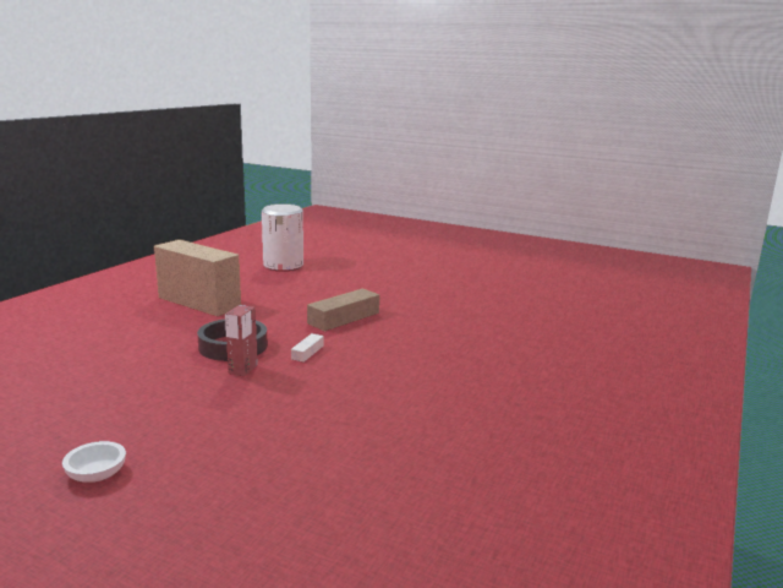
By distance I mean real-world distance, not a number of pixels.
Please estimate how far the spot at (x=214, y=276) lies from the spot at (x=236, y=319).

0.211 m

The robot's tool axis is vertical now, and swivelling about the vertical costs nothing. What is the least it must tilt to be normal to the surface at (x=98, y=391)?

0 deg

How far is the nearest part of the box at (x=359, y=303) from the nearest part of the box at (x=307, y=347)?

0.048 m

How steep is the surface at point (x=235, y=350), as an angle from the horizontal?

90 deg

